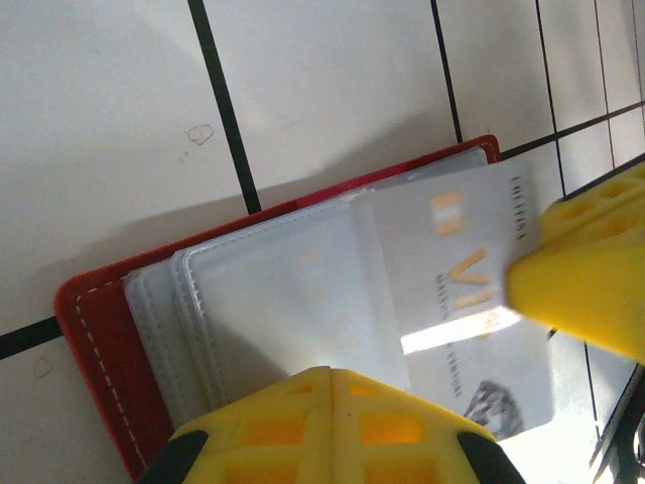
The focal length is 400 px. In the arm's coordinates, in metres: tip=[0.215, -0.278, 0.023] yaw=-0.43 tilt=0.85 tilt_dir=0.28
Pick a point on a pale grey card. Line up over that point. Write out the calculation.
Pale grey card: pixel (454, 304)
Going straight down, the gripper lands at: (288, 375)
Offset right in the picture ≈ 0.042 m
Offset up in the picture ≈ 0.018 m
Picture right, in the arm's axes = (cos(yaw), sin(yaw)) = (cos(-0.43), sin(-0.43)) = (0.909, -0.417)
Picture up, in the arm's axes = (-sin(yaw), cos(yaw)) = (0.417, 0.909)
Move = offset right × picture right + offset up × picture up = 0.042 × (0.909, -0.417) + 0.018 × (0.417, 0.909) = (0.046, -0.001) m
Target = tip + move = (0.215, -0.278) + (0.046, -0.001) = (0.261, -0.279) m
Distance to move = √(0.046² + (-0.001)²) = 0.046 m
Lined up to begin with (within 0.02 m)? 0.046 ≥ 0.02, so no
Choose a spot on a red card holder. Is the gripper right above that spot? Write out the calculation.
Red card holder: pixel (91, 342)
Going straight down, the gripper lands at: (288, 375)
Offset right in the picture ≈ -0.047 m
Offset up in the picture ≈ 0.016 m
Picture right, in the arm's axes = (cos(yaw), sin(yaw)) = (cos(-0.43), sin(-0.43)) = (0.909, -0.417)
Picture up, in the arm's axes = (-sin(yaw), cos(yaw)) = (0.417, 0.909)
Move = offset right × picture right + offset up × picture up = -0.047 × (0.909, -0.417) + 0.016 × (0.417, 0.909) = (-0.036, 0.034) m
Target = tip + move = (0.215, -0.278) + (-0.036, 0.034) = (0.179, -0.244) m
Distance to move = √((-0.036)² + 0.034²) = 0.050 m
Lined up (within 0.02 m)? 0.050 ≥ 0.02, so no
